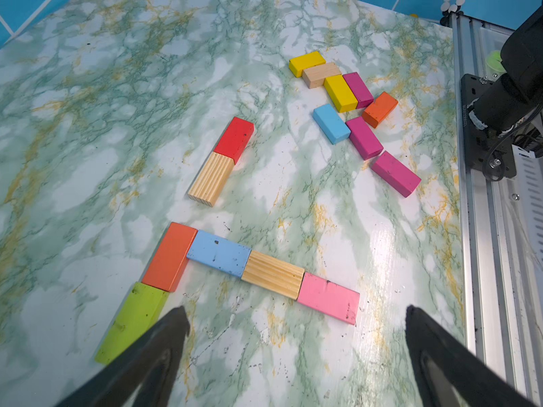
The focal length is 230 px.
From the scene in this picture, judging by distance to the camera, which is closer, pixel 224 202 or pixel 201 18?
pixel 224 202

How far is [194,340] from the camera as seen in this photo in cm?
22.8

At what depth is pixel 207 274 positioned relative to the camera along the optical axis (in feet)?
0.822

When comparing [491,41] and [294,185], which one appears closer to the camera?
[294,185]

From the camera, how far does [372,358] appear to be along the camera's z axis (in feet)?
0.732

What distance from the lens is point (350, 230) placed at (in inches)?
10.68

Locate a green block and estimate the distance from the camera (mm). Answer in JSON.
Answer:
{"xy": [131, 322], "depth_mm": 220}

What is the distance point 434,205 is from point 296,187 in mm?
184

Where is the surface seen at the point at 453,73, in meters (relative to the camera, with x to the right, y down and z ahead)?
(0.347, -0.232, 0.393)

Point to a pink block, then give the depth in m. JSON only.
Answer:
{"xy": [329, 297], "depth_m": 0.229}

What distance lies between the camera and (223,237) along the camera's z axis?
26.6 centimetres

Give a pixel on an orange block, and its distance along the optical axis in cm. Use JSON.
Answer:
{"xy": [170, 256], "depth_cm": 24.2}

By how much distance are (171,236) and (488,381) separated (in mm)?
250

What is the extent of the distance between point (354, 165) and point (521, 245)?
23.0cm

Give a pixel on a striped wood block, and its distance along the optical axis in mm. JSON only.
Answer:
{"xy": [273, 274], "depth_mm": 238}

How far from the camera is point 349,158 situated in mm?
311

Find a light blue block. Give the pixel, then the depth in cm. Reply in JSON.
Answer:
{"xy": [220, 257], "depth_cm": 24.3}

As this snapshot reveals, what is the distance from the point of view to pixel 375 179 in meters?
0.299

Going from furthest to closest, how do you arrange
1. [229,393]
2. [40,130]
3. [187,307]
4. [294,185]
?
[40,130] > [294,185] > [187,307] > [229,393]

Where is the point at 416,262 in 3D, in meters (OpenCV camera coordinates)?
(0.171, 0.064, 0.258)

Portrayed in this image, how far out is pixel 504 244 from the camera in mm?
268

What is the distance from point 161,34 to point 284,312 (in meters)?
0.459
